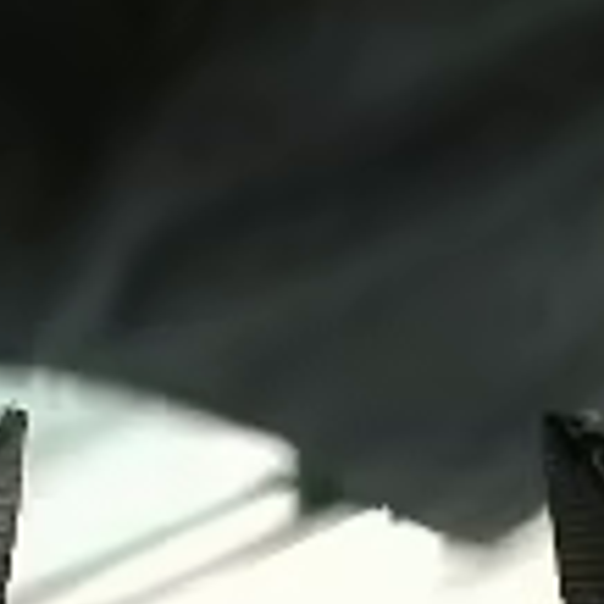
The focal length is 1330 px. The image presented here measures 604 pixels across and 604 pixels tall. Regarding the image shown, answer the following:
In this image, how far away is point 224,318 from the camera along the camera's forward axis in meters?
0.224

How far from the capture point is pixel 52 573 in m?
0.271

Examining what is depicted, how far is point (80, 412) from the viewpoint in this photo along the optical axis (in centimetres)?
22.2

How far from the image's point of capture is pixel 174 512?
279 millimetres

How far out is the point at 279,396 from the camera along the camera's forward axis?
10.28 inches

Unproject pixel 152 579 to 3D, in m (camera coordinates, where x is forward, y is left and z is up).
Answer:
(0.304, 0.034, -0.063)

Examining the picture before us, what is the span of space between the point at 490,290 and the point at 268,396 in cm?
5.3

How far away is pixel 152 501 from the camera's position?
268mm

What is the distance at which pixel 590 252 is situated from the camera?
0.287 m

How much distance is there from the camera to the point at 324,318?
0.244 m

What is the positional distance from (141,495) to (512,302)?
0.089m

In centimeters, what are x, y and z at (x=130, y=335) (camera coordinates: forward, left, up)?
(21.1, 2.7, -0.5)

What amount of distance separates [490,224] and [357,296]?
0.030m

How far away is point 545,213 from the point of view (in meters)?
0.260

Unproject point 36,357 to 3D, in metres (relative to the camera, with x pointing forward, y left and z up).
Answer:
(0.201, 0.040, -0.008)

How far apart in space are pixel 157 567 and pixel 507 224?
11.3 cm
